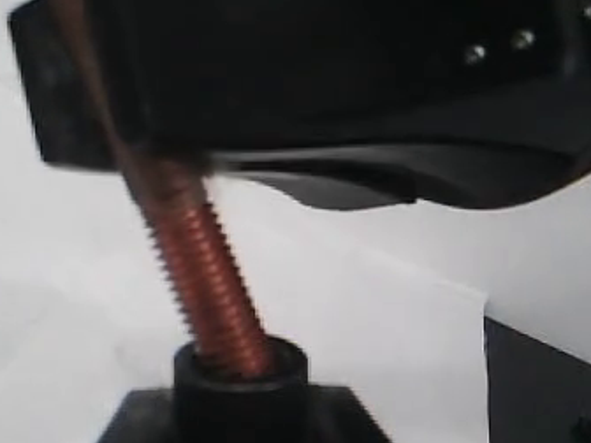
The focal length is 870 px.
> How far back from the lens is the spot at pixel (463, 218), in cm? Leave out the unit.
64.6
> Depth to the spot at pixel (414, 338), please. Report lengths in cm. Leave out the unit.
61.5
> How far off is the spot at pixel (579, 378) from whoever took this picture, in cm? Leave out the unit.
67.1
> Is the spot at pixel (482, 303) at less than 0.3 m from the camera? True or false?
false
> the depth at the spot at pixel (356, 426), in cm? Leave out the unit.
10.2
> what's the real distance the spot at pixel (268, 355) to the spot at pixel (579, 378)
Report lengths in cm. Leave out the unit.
61.0
